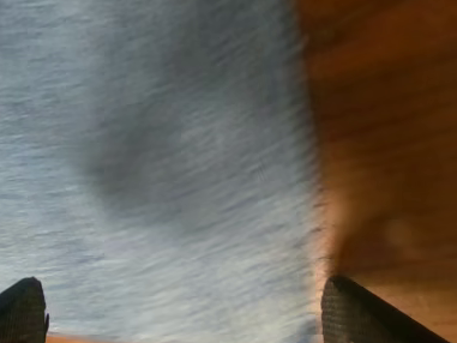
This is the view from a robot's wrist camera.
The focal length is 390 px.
Aiming the end effector at the cloth at pixel x=104, y=174 requires, in the camera image, a move up.
Compared with the fingertips, the cloth at pixel x=104, y=174 sits off to the side by 2.1 cm to the left.
For the fingertips to be even with the cloth at pixel x=104, y=174, the arm must advance 2.9 cm.
